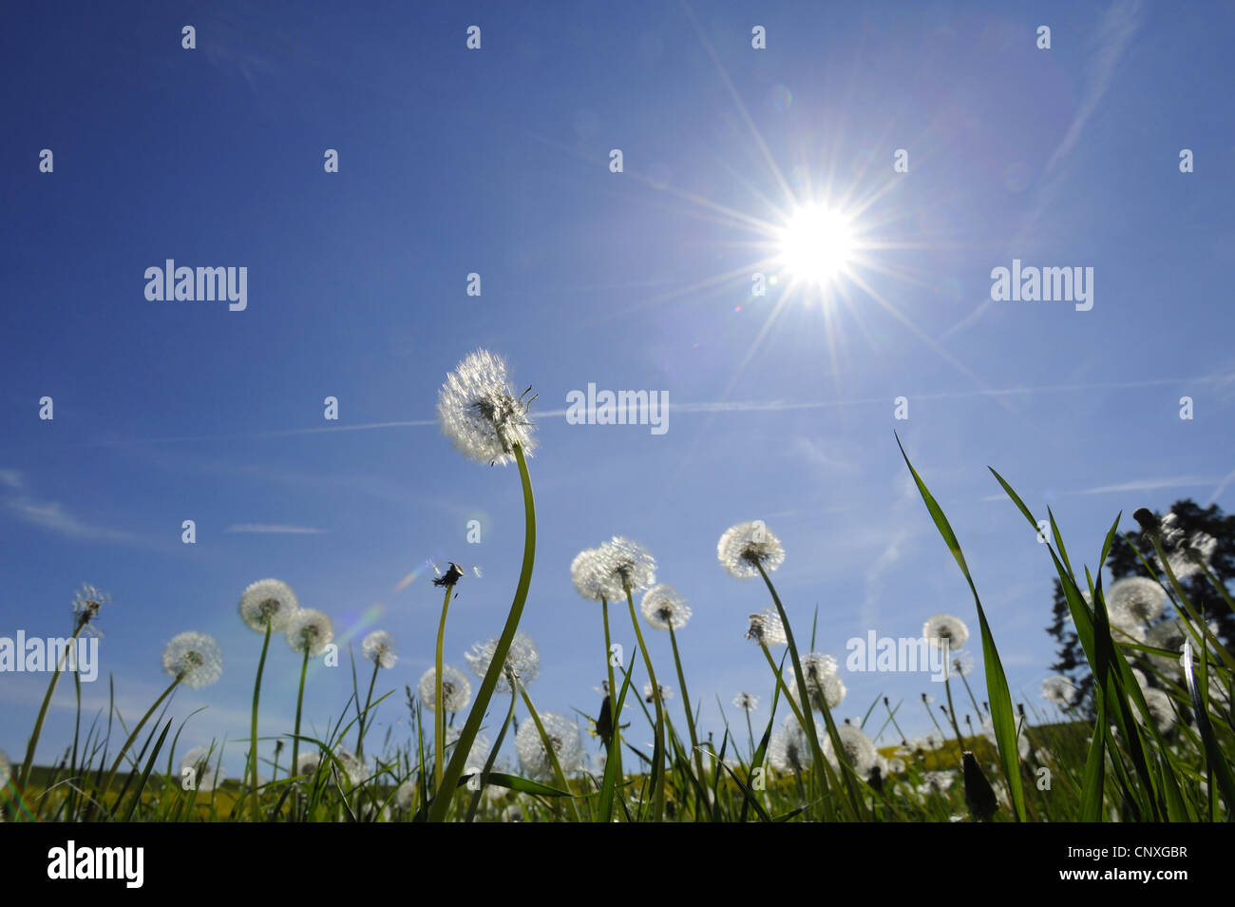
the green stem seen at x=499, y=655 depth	36.5 centimeters
